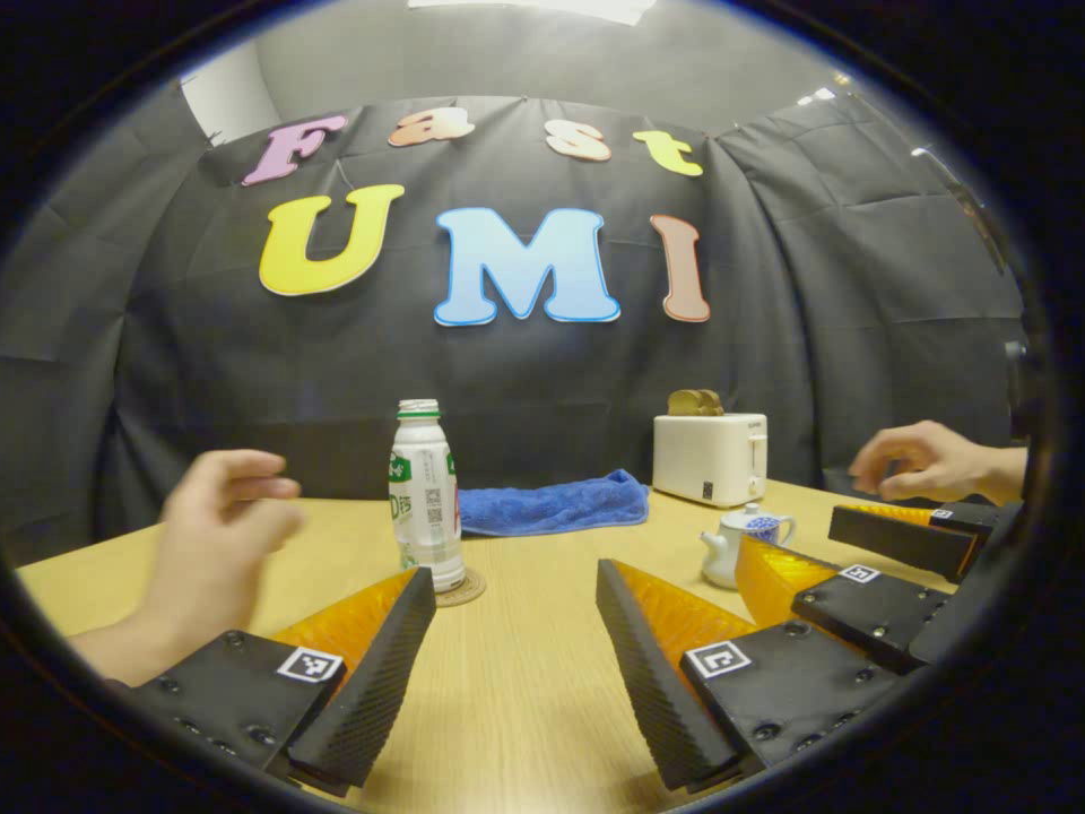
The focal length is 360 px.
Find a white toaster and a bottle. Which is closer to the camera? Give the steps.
White toaster: pixel (711, 448), depth ~ 53.5 cm
Bottle: pixel (419, 467), depth ~ 32.1 cm
Depths: 32.1 < 53.5
Answer: bottle
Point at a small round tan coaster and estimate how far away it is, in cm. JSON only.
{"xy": [470, 589], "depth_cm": 33.1}
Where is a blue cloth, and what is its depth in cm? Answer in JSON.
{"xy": [606, 501], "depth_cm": 55.7}
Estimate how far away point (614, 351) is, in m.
0.739
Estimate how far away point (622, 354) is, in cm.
74.1
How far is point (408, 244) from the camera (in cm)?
70.5
